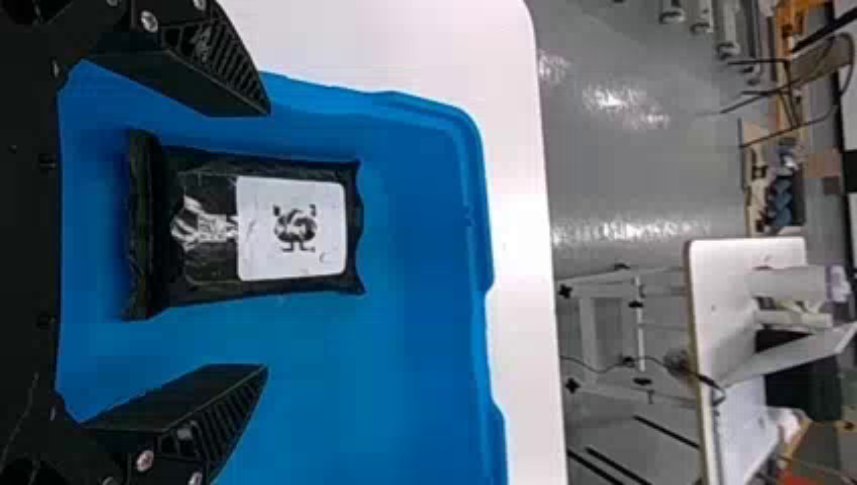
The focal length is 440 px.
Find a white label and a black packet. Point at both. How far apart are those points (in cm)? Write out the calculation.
White label: pixel (294, 227), depth ~ 25.6 cm
Black packet: pixel (245, 227), depth ~ 23.6 cm
Offset in the image plane ~ 2.0 cm
Depth offset = 25.6 - 23.6 = 2.0 cm
Total distance = sqrt(offset in the image plane**2 + depth offset**2) = sqrt(2.0**2 + 2.0**2) = 2.8 cm
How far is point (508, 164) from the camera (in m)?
0.44
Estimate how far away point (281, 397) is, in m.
0.28
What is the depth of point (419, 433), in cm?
32.7
